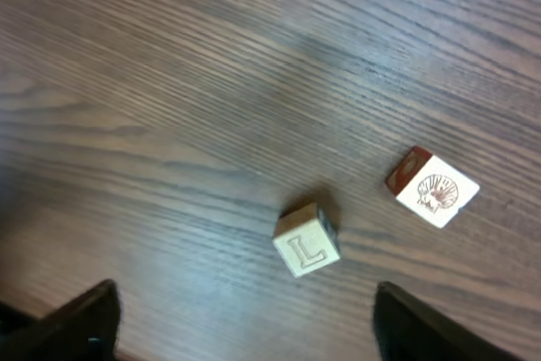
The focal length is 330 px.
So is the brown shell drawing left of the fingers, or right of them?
right

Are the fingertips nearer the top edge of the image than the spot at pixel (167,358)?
yes

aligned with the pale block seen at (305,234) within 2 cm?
no

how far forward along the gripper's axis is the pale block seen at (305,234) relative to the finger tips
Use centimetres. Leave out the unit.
8.6

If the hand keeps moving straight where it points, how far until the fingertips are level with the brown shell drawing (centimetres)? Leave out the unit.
8.1

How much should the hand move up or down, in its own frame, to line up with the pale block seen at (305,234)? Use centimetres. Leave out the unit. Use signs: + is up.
-3.6

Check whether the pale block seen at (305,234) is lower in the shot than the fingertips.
no

